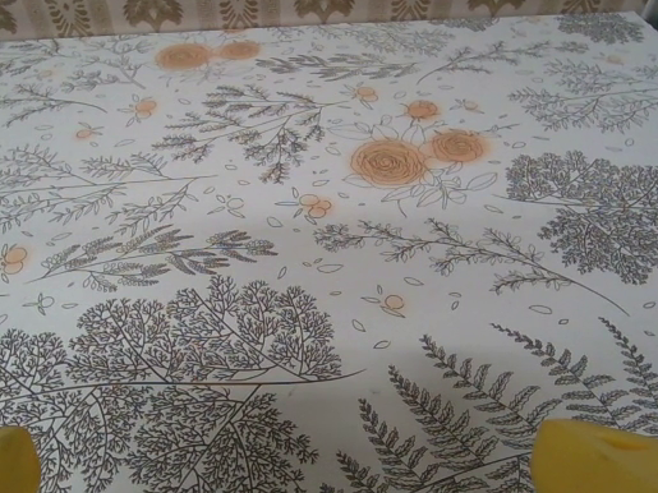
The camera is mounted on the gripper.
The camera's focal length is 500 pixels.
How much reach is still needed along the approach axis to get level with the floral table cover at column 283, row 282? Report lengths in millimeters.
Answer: 123 mm
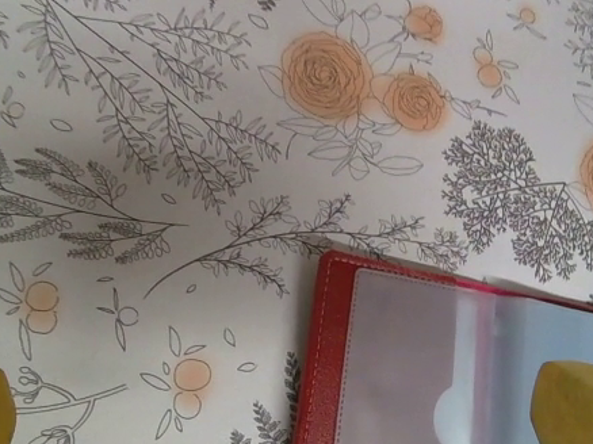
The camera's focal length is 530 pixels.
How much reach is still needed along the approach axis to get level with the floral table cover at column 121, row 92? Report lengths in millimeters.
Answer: 128 mm
